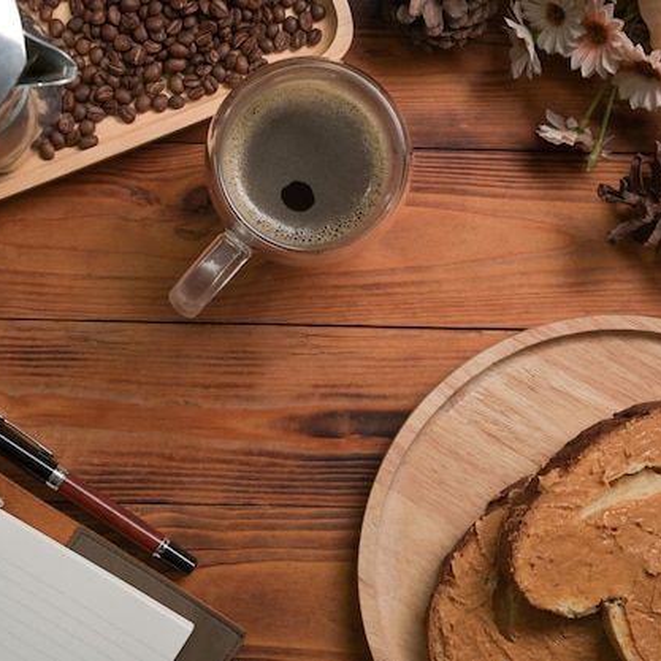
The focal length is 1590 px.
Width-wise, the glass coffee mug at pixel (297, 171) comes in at 9.4 centimeters.
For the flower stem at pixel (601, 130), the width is 0.3 centimeters.
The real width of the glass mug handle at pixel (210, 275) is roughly 1.7 centimeters.
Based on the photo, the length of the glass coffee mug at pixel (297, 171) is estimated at 14.1 centimeters.
